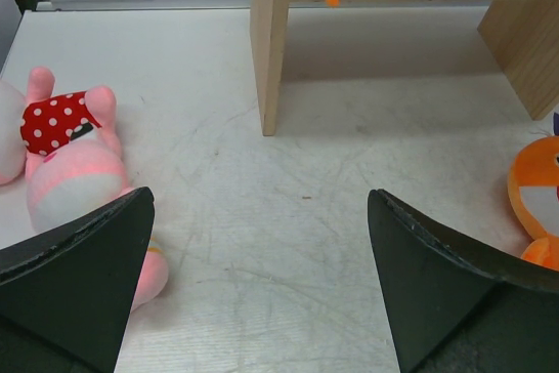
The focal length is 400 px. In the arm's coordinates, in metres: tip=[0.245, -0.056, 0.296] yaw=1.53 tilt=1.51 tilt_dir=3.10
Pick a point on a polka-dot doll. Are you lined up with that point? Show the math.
Polka-dot doll: pixel (57, 120)
Where the gripper would land if lowered vertically: (248, 344)
Gap right in the image ≈ -0.219 m
Gap up in the image ≈ 0.203 m
Image right, in the arm's axes = (cos(yaw), sin(yaw)) = (cos(1.53), sin(1.53)) = (0.041, 0.999)
Image up, in the arm's axes = (-sin(yaw), cos(yaw)) = (-0.999, 0.041)
Move = gap right · image right + gap up · image up = -0.219 · (0.041, 0.999) + 0.203 · (-0.999, 0.041) = (-0.212, -0.210) m
Target = tip + move = (0.245, -0.056) + (-0.212, -0.210) = (0.033, -0.266) m
Length of the move = √((-0.212)² + (-0.210)²) = 0.298 m
Lined up (within 0.02 m)? 0.298 ≥ 0.02, so no
